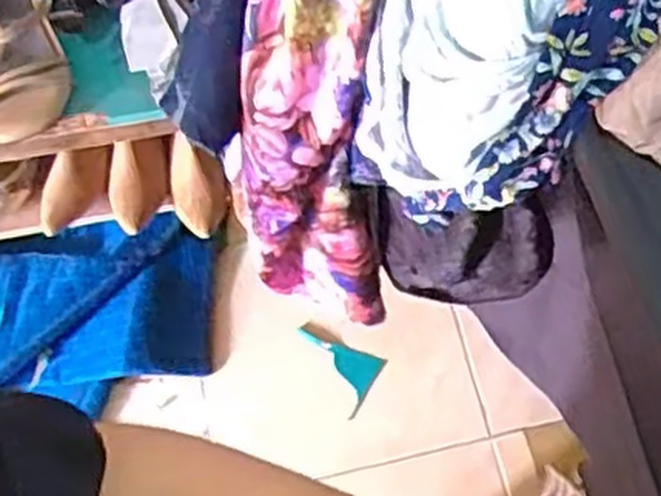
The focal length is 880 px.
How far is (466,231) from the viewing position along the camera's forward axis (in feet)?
2.253

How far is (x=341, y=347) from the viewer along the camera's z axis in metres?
1.406

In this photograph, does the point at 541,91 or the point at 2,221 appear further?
the point at 2,221

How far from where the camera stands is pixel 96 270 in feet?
4.565

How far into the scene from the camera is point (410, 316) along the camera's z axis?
1361 mm

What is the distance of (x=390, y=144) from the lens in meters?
0.574

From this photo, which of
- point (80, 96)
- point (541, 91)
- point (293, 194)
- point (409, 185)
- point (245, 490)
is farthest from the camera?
point (80, 96)

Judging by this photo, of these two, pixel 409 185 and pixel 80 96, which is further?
pixel 80 96

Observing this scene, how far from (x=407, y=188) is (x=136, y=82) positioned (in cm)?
41.1

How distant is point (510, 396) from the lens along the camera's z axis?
1.331 m

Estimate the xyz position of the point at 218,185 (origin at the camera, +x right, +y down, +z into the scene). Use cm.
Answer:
(-16.1, -9.1, 127.4)

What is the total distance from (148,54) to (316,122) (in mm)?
276

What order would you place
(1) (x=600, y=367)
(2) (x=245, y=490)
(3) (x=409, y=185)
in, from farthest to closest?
(1) (x=600, y=367)
(3) (x=409, y=185)
(2) (x=245, y=490)

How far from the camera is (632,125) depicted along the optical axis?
474 mm

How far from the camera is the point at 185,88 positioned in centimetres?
60.9

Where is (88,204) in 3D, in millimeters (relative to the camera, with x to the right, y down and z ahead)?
(-344, -65, 1277)

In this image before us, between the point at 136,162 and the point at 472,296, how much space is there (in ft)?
2.064

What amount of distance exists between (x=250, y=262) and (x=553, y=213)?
1.957 feet

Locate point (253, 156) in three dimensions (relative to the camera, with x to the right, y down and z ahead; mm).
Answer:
(-56, -67, 642)

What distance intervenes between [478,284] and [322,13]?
33.1 centimetres

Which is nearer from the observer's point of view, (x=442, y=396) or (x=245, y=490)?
(x=245, y=490)

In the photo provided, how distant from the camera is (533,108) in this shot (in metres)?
0.489

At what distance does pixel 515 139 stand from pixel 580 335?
56.0cm
